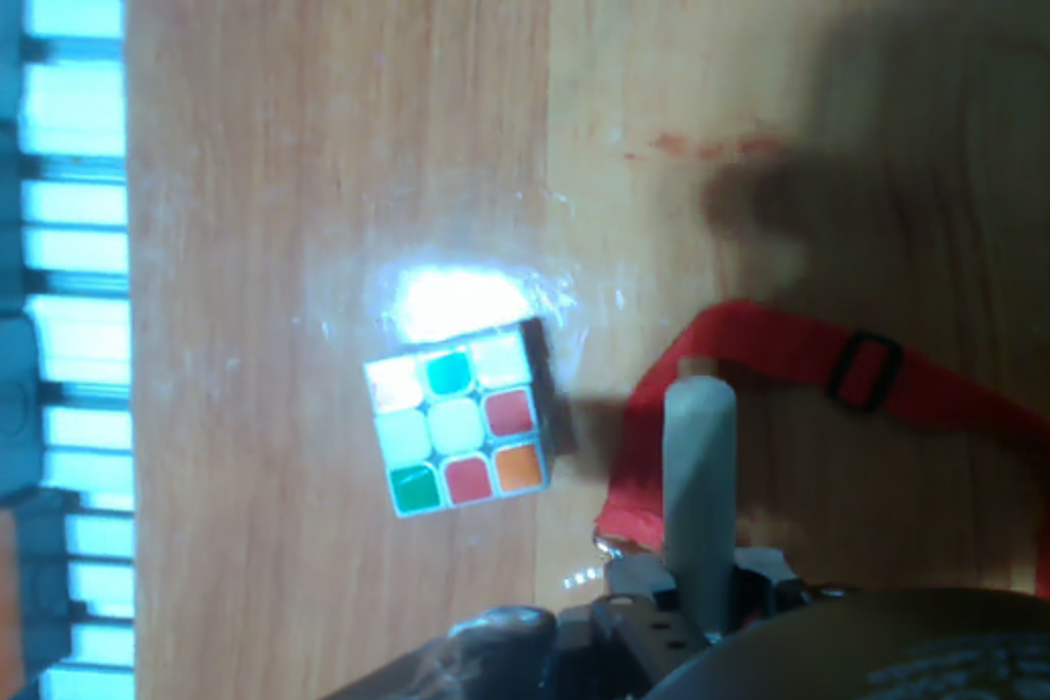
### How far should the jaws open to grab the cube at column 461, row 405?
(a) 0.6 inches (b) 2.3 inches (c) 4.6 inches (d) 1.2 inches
(b)

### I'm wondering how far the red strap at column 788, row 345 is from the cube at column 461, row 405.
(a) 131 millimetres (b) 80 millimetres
(a)

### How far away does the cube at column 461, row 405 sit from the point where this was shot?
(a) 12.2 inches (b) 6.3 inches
(a)

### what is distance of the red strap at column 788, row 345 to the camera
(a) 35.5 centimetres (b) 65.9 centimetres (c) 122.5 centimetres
(a)

